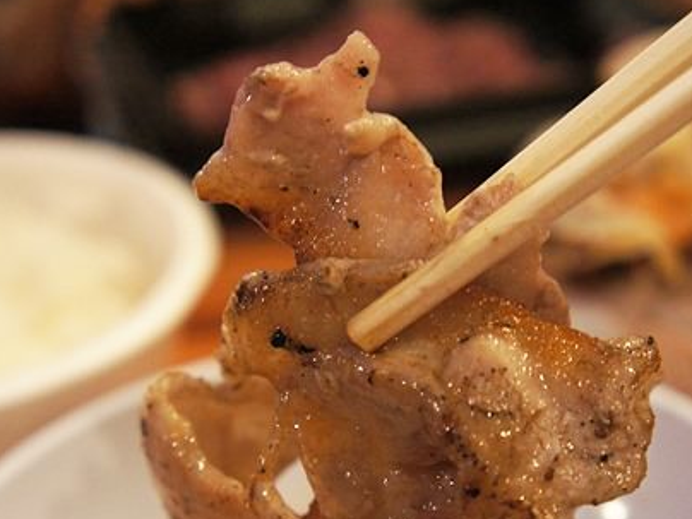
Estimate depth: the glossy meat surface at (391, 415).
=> It's about 30.3 cm away.
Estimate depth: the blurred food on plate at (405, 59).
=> It's about 57.2 cm away.
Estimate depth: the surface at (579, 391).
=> It's about 29.4 cm away.
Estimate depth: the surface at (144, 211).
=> It's about 48.5 cm away.
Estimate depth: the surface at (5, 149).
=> It's about 51.1 cm away.
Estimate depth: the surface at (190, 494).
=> It's about 31.7 cm away.
